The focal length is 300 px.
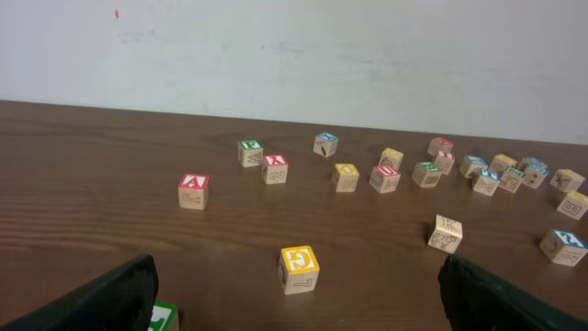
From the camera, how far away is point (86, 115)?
20.90 inches

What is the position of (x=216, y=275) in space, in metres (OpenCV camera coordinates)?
(-0.077, 0.105, 0.285)

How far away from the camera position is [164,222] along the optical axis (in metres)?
0.34

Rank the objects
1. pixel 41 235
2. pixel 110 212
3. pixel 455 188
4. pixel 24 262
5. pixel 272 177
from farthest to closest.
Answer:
1. pixel 455 188
2. pixel 272 177
3. pixel 110 212
4. pixel 41 235
5. pixel 24 262

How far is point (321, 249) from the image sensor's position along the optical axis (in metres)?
0.33

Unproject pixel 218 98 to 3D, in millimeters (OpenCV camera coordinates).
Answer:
(-156, -133, 594)

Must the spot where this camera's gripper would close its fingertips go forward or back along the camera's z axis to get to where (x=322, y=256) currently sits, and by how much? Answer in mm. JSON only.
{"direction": "forward", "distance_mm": 229}

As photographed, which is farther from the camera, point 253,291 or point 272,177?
point 272,177

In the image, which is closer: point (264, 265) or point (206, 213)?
point (264, 265)

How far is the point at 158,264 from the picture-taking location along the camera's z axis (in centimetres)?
28.7

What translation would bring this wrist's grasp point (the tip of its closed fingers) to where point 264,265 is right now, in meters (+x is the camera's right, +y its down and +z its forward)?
(-0.032, 0.067, 0.208)

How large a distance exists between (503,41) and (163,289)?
0.74 m

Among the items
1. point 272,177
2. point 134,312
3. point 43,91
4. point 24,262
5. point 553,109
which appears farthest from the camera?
point 553,109

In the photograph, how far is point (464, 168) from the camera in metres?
0.53

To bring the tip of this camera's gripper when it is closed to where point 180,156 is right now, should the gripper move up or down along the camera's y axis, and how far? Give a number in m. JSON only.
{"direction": "up", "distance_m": 0.048}

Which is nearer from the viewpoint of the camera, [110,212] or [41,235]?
[41,235]

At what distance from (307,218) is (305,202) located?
0.03 m

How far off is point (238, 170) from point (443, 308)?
1.012 feet

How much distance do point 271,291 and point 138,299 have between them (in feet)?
0.69

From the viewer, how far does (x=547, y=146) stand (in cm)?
72.8

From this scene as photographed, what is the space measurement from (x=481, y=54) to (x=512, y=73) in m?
0.10

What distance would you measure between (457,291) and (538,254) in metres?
0.40

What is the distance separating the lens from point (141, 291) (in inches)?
3.45

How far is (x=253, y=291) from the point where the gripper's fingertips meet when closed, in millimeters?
203

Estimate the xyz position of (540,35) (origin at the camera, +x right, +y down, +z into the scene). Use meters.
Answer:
(0.503, -0.269, 0.608)

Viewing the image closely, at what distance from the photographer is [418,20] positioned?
1.845 ft

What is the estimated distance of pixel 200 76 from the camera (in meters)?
0.57
